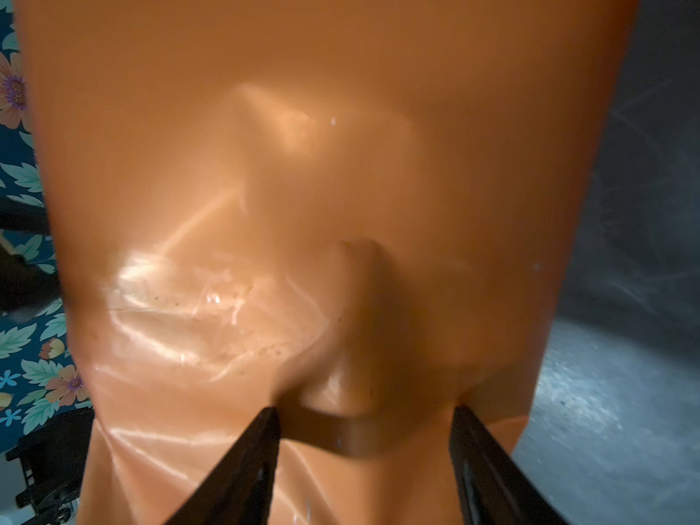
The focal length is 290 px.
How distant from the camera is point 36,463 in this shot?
1.117 feet

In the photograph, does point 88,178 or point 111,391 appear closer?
point 88,178

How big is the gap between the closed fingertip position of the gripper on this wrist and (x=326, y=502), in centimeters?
2.9

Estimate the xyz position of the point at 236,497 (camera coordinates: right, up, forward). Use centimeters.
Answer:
(-2.4, -4.7, 6.5)

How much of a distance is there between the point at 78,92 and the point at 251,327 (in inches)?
2.55

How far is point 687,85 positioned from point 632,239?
0.05 metres

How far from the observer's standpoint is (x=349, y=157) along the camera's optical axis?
0.06 m

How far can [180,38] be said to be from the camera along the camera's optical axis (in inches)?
2.35

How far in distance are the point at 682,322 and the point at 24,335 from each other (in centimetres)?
87.3

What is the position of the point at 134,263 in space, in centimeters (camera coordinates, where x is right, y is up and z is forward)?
(-5.7, 0.0, 8.1)

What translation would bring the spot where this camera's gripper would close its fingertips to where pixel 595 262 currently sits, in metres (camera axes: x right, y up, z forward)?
(0.089, 0.048, 0.010)

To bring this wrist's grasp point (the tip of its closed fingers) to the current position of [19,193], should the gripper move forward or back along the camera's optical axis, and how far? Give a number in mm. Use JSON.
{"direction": "forward", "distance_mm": 423}

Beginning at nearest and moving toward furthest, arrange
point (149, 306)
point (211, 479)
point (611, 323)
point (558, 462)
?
point (211, 479) < point (149, 306) < point (611, 323) < point (558, 462)

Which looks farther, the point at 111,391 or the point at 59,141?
the point at 111,391

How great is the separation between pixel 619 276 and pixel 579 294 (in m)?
0.01

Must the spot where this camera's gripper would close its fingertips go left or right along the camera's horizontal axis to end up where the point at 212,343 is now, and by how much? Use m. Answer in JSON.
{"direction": "left", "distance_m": 0.044}

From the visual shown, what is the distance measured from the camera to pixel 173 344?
9.1 cm

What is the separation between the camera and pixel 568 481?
126 mm

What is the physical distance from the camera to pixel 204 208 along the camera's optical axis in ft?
0.23

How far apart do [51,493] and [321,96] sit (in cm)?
48.4

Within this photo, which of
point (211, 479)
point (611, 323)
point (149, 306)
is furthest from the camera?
point (611, 323)

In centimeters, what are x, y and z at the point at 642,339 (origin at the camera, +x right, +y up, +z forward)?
(10.5, -2.6, 10.1)

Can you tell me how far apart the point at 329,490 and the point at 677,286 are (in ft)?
0.43

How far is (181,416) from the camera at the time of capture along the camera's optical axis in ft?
0.34

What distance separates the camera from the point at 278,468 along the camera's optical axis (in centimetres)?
10.0

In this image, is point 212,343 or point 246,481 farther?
point 212,343

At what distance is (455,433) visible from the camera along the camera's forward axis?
0.09 m
